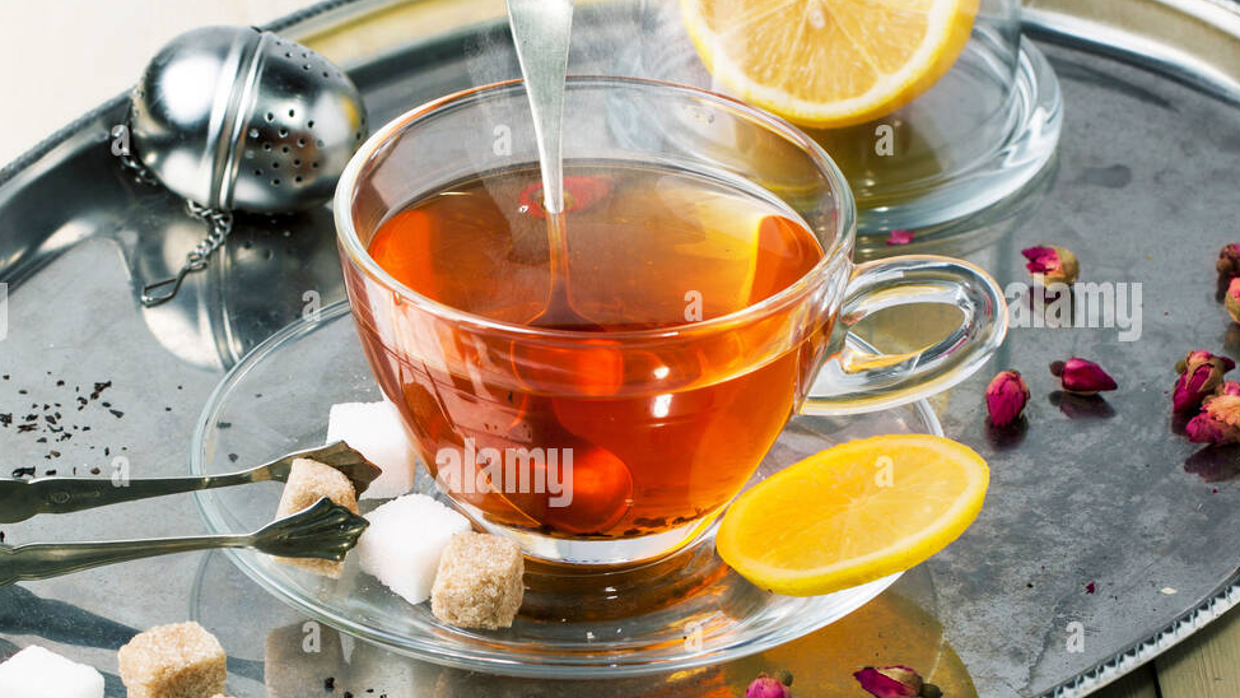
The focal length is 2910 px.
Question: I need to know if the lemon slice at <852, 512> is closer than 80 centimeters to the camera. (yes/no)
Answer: Yes.

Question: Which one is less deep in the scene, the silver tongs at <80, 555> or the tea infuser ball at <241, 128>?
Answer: The silver tongs sits closer.

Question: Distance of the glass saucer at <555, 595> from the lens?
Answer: Around 54.8 centimeters.

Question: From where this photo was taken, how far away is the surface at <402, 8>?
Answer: About 73.0 centimeters from the camera.

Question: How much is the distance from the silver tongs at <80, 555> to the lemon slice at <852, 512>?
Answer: Straight line: 14.4 centimeters.

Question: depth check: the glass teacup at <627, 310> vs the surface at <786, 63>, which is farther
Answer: The surface at <786, 63> is further away.

